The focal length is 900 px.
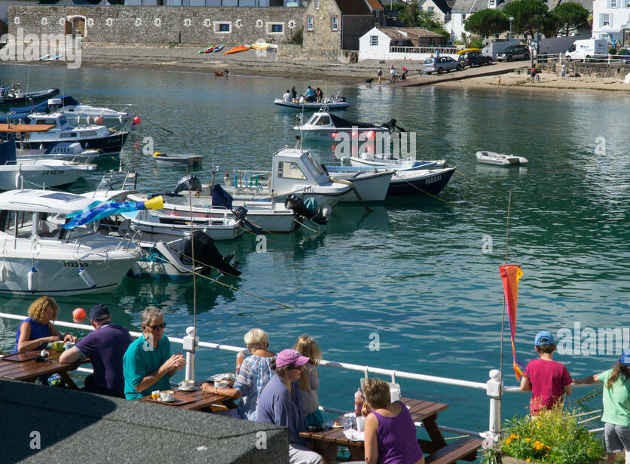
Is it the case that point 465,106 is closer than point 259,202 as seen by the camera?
No

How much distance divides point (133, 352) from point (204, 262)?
50.4ft

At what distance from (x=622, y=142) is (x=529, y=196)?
18361mm

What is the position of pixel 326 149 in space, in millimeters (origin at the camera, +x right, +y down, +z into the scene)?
(675, -4741, 51794)

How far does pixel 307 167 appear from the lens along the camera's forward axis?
34.0 m

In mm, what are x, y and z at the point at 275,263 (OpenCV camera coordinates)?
(-1221, 978, 28228)

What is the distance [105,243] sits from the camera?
24594 mm

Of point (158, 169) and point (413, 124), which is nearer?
point (158, 169)

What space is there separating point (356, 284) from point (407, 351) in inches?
241

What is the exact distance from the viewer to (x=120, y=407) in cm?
637

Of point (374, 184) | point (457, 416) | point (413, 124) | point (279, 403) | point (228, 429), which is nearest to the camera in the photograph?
point (228, 429)

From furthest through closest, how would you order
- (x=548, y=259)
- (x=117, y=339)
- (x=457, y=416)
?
(x=548, y=259) > (x=457, y=416) > (x=117, y=339)

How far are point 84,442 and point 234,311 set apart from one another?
1778cm

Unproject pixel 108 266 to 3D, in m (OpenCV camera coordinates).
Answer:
(-5.40, 0.89, 24.03)

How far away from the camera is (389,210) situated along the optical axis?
35.9 m

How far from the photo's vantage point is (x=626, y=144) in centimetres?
5174

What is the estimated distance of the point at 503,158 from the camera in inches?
1756

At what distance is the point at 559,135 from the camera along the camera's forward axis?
55561 millimetres

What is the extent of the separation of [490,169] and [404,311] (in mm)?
23020

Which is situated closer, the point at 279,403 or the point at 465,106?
the point at 279,403

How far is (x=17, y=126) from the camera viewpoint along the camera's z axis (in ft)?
152

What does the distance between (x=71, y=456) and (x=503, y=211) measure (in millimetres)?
30567

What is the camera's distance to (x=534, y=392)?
9.65 meters
